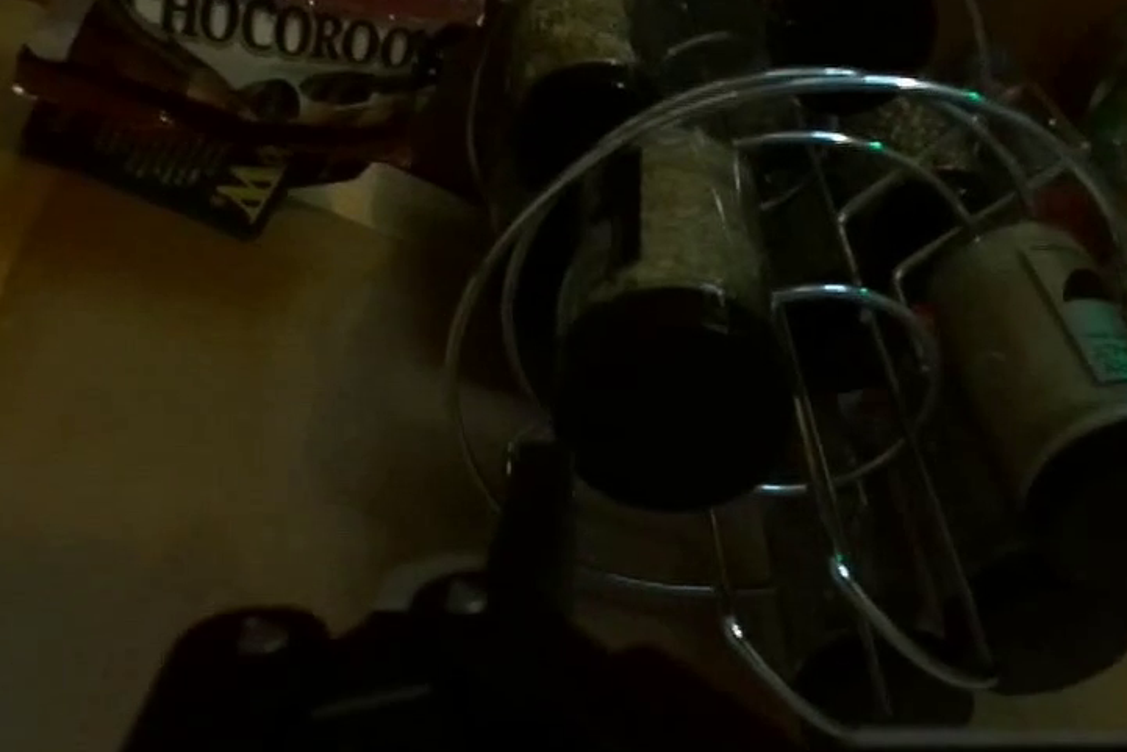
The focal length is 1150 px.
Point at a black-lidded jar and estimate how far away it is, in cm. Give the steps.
Position in the image: (672, 402)
Opposite edges: (560, 342), (768, 304)
Span in pixels = √((768 − 560)² + (342 − 304)²) = 211 px
Real span ≈ 4.0 cm
Distance = focal length × real span / span in pixels = 1150 × 4.0 / 211 = 21.8 cm
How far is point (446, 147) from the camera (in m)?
0.420
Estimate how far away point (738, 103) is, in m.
0.267
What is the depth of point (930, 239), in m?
0.305
